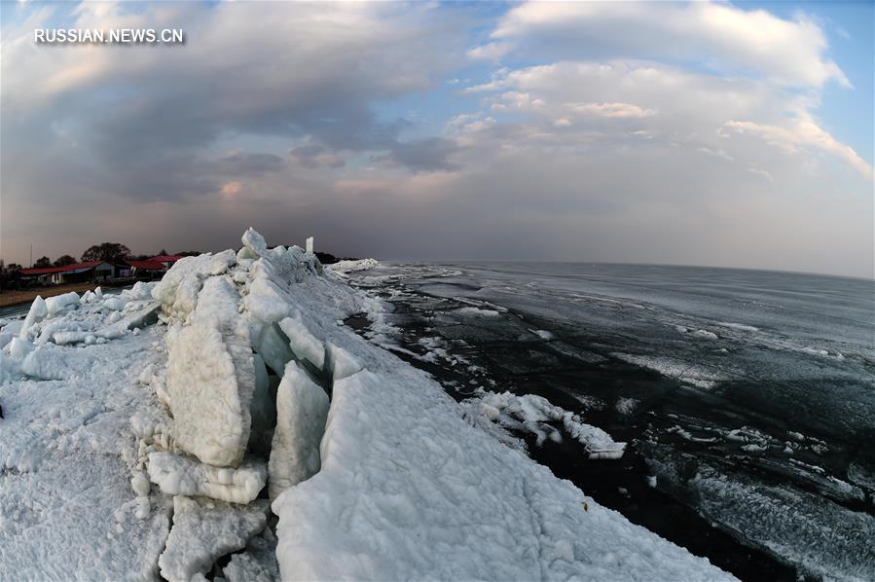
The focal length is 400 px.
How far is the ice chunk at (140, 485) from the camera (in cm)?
426.2
